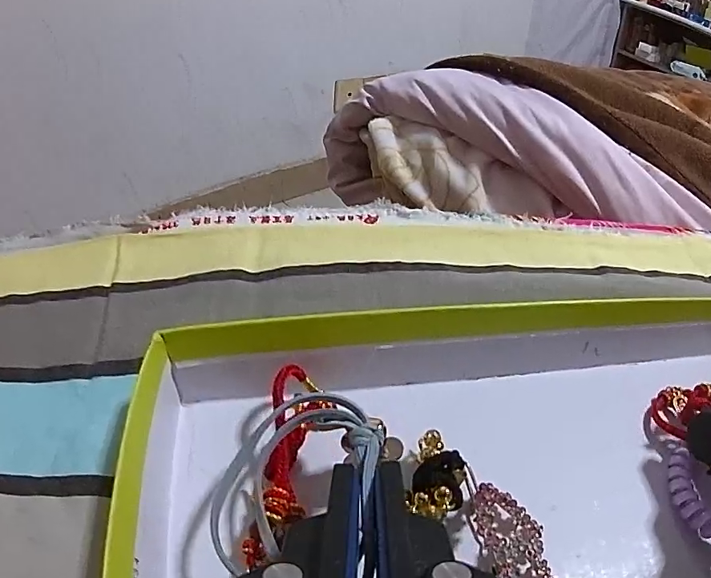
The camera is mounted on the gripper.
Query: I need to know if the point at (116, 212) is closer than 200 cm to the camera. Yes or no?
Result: yes
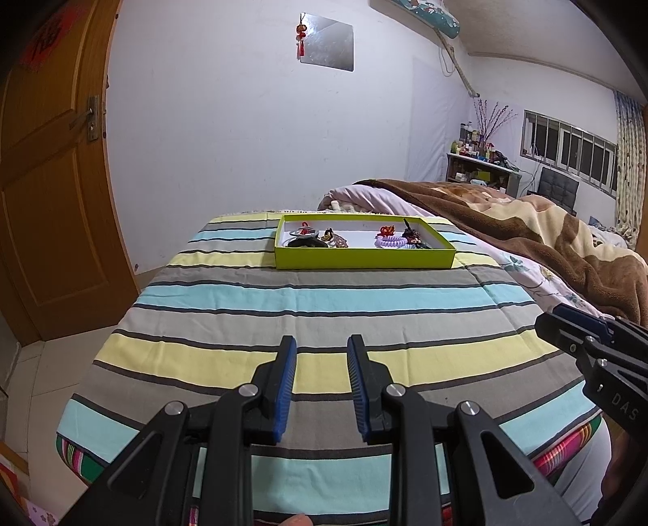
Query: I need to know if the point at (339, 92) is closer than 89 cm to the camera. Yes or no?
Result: no
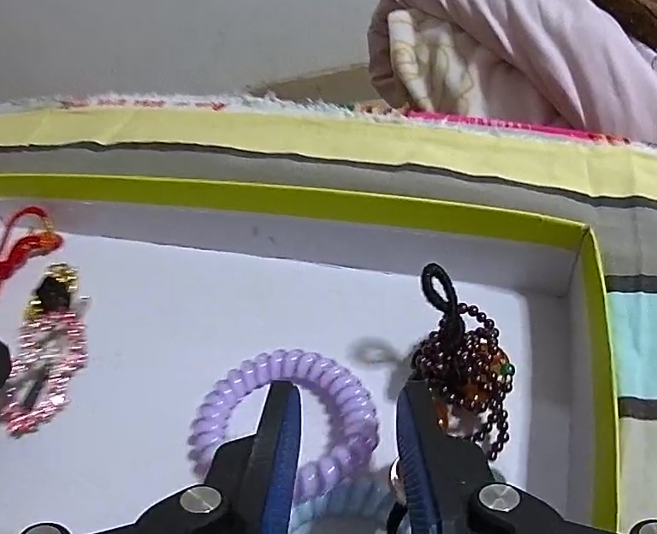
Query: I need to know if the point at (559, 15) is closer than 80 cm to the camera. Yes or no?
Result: yes
